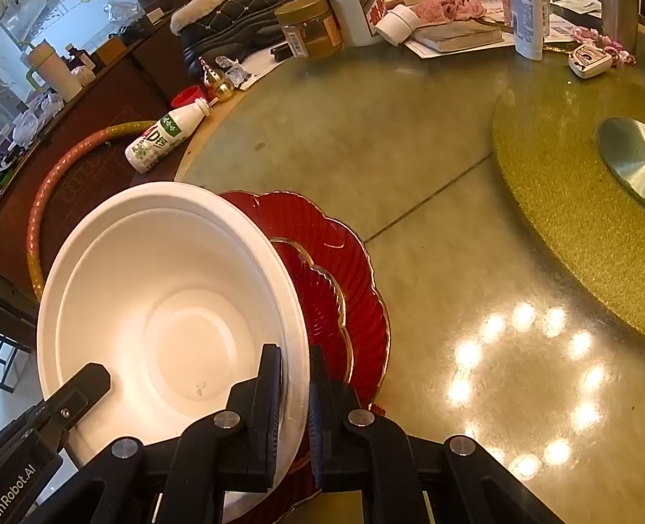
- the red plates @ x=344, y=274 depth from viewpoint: 15.9cm
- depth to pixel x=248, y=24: 47.0cm
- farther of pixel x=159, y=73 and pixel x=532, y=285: Pixel x=159, y=73
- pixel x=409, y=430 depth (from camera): 17.8cm
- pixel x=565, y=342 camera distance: 17.0cm
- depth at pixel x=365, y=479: 6.6cm
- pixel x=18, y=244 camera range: 70.8cm
